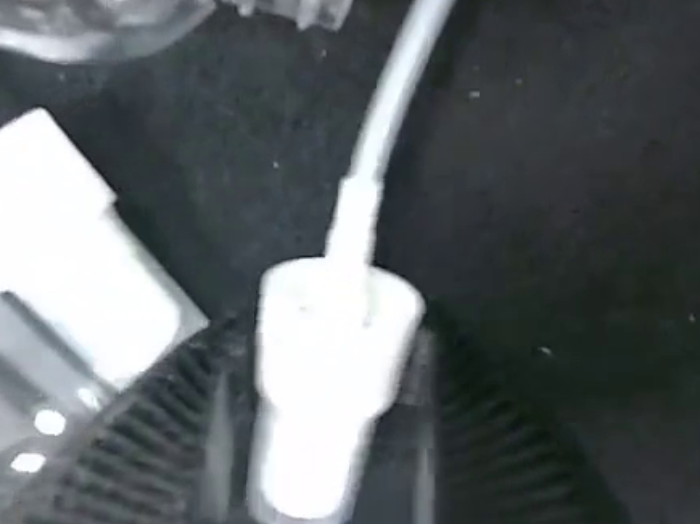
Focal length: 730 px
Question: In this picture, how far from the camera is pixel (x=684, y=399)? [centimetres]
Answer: roughly 12.9cm

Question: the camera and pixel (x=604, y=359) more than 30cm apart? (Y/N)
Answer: N

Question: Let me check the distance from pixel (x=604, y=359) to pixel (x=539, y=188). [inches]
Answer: roughly 1.4in

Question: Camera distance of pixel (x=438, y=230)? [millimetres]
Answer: roughly 119mm

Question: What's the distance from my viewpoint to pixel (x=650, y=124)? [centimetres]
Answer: roughly 10.7cm

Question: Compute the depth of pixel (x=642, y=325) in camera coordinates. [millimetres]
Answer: roughly 123mm

